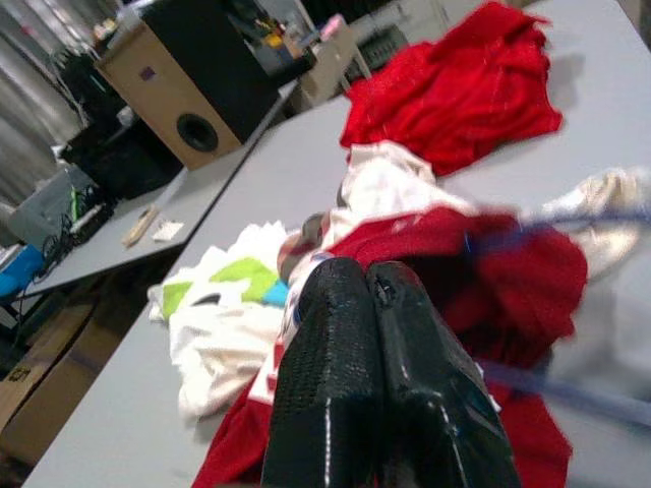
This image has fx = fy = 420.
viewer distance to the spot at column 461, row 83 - 48.7 cm
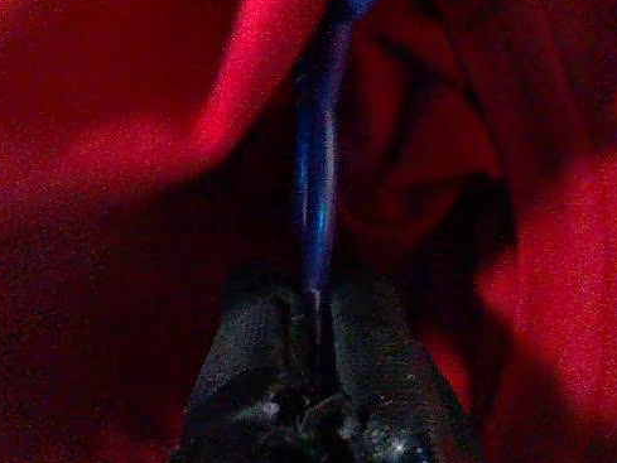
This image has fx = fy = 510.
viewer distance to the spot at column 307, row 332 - 7.4 cm
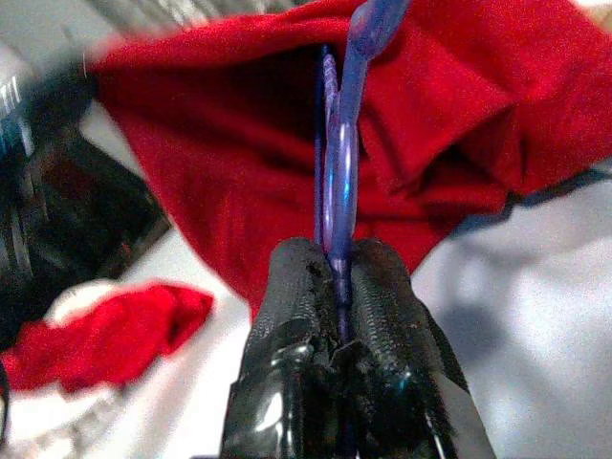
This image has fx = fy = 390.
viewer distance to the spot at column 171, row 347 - 42.2 cm
